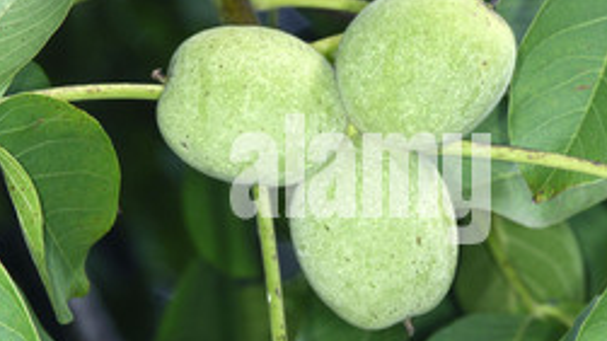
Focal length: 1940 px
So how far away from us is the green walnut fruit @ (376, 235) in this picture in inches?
20 in
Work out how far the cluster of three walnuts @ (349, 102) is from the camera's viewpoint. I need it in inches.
20 in
